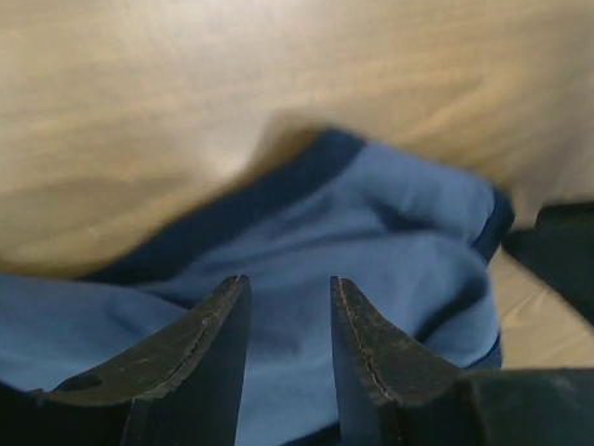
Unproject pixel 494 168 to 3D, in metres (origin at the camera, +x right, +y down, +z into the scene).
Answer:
(0.094, -0.026, 0.238)

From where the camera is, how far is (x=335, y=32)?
18.3 centimetres

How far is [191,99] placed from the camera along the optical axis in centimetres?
16.7

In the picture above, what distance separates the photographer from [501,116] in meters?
0.231

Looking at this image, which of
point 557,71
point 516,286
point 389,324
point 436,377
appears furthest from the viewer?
point 516,286

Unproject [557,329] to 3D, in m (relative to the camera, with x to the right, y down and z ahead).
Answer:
(0.160, 0.065, 0.303)

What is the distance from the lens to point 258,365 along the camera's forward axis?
7.72 inches

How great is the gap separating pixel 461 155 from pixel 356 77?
0.222 ft

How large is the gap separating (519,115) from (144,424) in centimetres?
23.1

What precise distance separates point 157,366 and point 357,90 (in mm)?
142

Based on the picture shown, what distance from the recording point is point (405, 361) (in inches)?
3.22

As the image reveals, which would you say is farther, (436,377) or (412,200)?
(412,200)

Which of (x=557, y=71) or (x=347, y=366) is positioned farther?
(x=557, y=71)

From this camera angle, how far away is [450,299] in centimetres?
21.8

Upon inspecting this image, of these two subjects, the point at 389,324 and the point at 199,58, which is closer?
the point at 389,324

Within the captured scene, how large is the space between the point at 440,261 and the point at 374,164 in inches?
2.09

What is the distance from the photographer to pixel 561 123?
0.820 ft

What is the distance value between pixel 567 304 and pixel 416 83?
10.6 cm

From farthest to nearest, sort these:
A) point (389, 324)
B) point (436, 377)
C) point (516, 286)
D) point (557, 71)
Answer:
point (516, 286) → point (557, 71) → point (389, 324) → point (436, 377)

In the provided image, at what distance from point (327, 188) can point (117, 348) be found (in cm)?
9.2

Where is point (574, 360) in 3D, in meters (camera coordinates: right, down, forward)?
(0.182, 0.090, 0.323)

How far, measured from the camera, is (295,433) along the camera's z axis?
221mm

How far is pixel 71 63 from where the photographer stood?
0.490 ft
